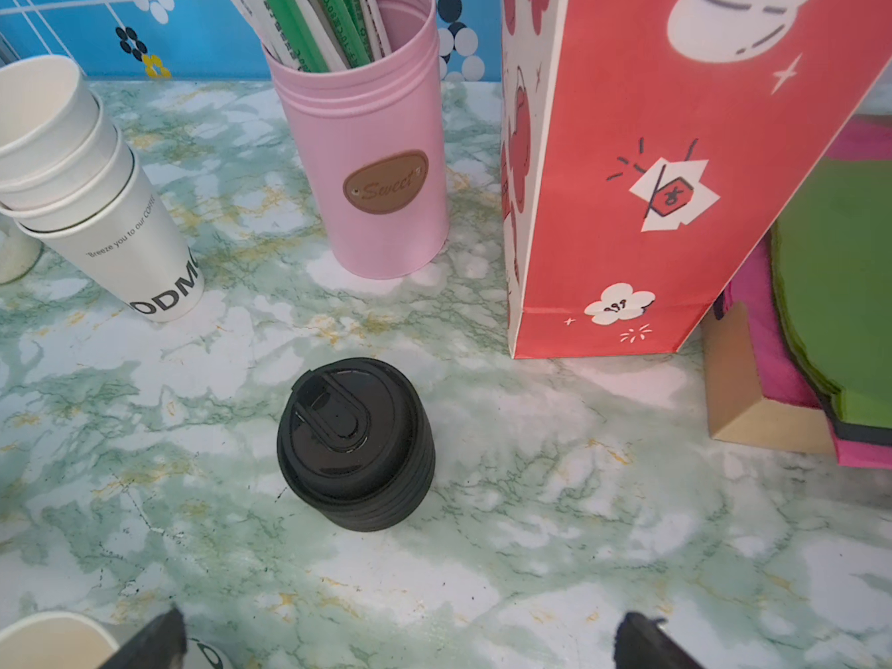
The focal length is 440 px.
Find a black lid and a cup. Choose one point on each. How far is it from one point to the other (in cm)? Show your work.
Black lid: pixel (355, 431), depth ≈ 24.7 cm
Cup: pixel (363, 117), depth ≈ 25.0 cm
Difference across the image ≈ 16.6 cm
Depth difference = 25.0 - 24.7 = 0.3 cm
Straight-line distance = √(difference across the image² + depth difference²) = √(16.6² + 0.3²) = 16.6 cm
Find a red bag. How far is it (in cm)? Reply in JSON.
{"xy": [677, 105], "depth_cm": 16.5}
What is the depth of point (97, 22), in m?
0.558
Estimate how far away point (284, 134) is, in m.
0.471
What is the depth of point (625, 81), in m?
0.160
